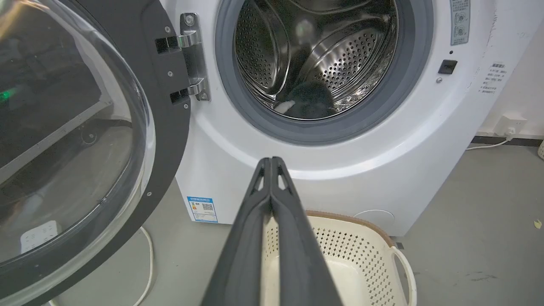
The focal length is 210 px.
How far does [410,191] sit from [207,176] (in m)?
0.506

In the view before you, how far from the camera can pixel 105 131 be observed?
29.7cm

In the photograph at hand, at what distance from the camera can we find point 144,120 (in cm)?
29.9

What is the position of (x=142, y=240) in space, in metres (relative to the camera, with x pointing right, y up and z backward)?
(-0.387, -0.242, -0.624)

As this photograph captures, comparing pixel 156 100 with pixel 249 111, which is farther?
pixel 249 111

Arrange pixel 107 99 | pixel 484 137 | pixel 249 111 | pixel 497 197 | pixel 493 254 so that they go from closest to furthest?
1. pixel 107 99
2. pixel 249 111
3. pixel 493 254
4. pixel 497 197
5. pixel 484 137

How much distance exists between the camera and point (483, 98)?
36.0 cm

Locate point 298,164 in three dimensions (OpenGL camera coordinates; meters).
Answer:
(0.066, -0.010, -0.502)

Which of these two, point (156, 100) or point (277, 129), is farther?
point (277, 129)

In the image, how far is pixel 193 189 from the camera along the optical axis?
0.566 metres

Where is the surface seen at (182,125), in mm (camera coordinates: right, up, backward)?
(-159, 64, -380)

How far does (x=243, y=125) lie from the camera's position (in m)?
0.461

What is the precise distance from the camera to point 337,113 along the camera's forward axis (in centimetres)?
49.8

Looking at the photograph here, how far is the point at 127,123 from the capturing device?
299 mm

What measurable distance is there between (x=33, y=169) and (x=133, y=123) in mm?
143

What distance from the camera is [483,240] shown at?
63.9 cm

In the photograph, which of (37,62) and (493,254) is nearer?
(37,62)

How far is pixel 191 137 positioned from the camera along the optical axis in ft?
1.534

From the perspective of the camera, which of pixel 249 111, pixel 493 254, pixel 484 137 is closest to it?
pixel 249 111

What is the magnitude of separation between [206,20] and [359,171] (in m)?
0.428

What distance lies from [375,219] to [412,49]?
1.395 feet

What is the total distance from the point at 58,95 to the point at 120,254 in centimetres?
52.0

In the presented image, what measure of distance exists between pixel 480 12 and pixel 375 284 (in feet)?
1.861
